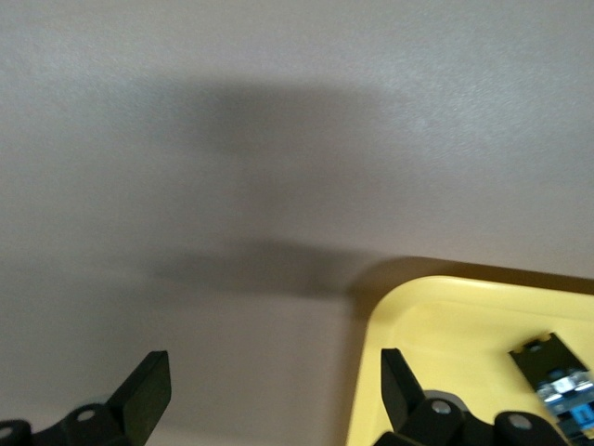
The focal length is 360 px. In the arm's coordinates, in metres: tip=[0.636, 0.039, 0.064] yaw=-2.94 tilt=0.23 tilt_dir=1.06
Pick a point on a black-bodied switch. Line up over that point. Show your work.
Black-bodied switch: at (556, 376)
Going straight down, the gripper lands at: (295, 293)
Error right in the image ≈ 0.143 m
Error up in the image ≈ -0.030 m
Image right, in the arm's axes = (cos(yaw), sin(yaw)) = (cos(-2.94), sin(-2.94)) = (-0.980, -0.200)
Image up, in the arm's axes = (-sin(yaw), cos(yaw)) = (0.200, -0.980)
Move = error right * image right + error up * image up = 0.143 * (-0.980, -0.200) + (-0.030) * (0.200, -0.980) = (-0.146, 0.001) m
Target = tip + move = (0.636, 0.039) + (-0.146, 0.001) = (0.490, 0.040) m
Distance to move = sqrt((-0.146)^2 + 0.001^2) = 0.146 m
Lined up before moving (within 0.02 m)? 0.146 >= 0.02, so no
